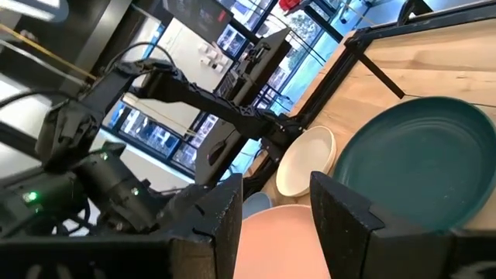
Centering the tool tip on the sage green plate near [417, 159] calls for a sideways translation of 193 millimeters right.
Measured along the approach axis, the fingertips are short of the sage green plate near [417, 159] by 187 millimeters.
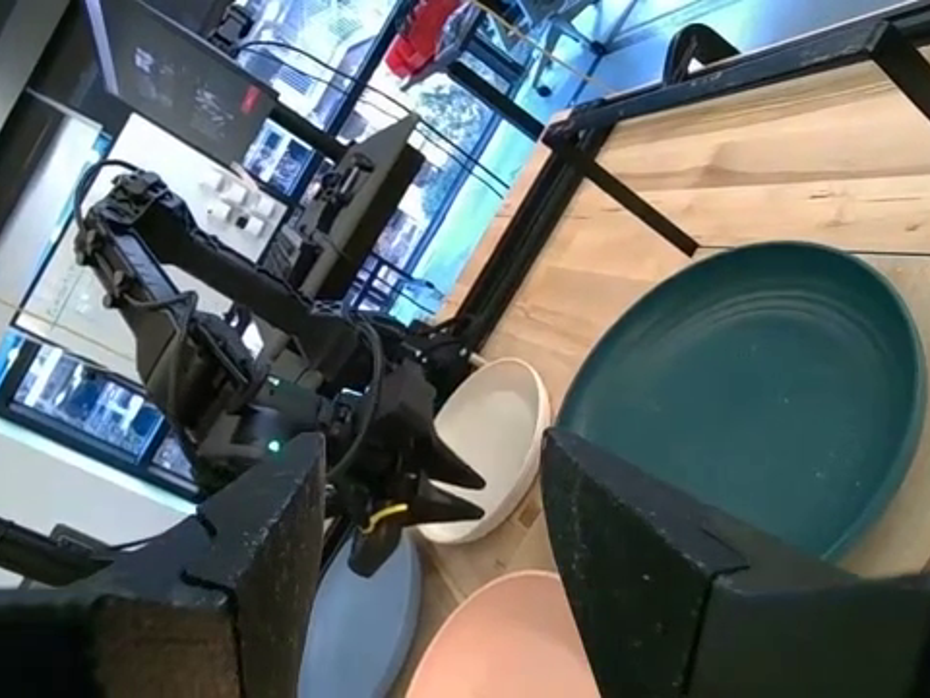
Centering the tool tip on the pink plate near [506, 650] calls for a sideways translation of 68 millimeters right.
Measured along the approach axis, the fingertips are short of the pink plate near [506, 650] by 195 millimeters.
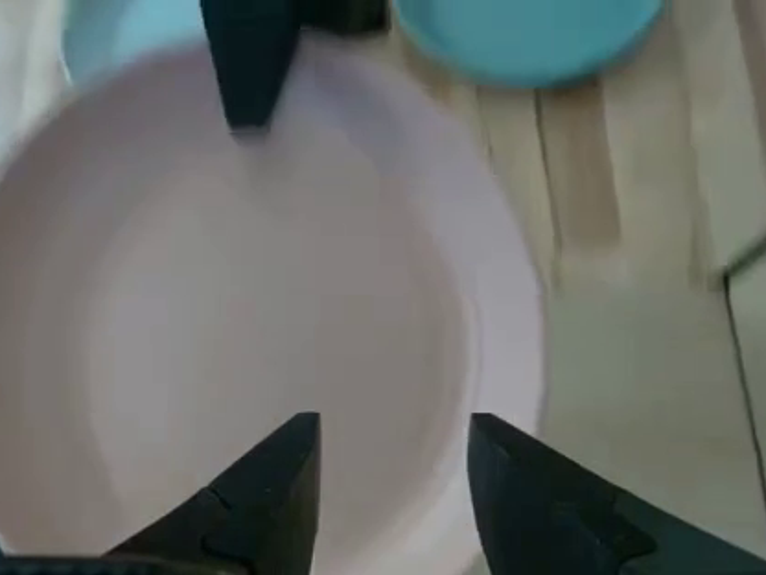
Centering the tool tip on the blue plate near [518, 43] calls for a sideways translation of 104 millimeters right.
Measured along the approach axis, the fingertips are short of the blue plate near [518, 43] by 349 millimeters.
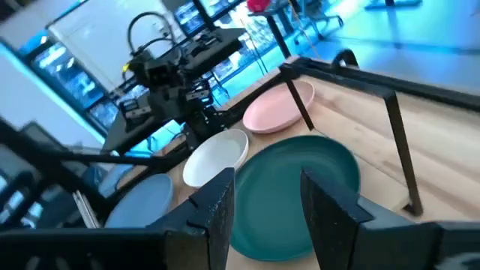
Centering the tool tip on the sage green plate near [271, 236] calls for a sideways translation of 22 millimeters right.
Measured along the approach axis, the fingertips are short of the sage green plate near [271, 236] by 149 millimeters.
